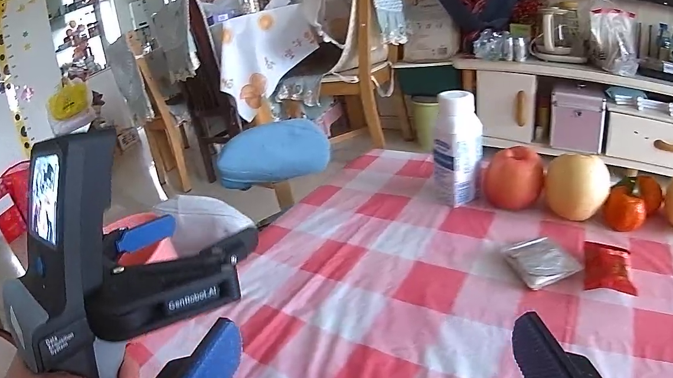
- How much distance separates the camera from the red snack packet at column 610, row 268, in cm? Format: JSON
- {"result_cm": 28.1}
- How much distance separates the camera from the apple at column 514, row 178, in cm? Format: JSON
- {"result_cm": 38.9}
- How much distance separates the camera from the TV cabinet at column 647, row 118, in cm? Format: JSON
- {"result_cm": 104.8}
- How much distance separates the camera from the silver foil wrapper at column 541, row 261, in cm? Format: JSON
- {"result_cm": 32.1}
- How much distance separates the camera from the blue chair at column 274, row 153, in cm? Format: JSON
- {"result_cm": 78.3}
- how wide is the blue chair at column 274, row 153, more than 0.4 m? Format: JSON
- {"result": false}
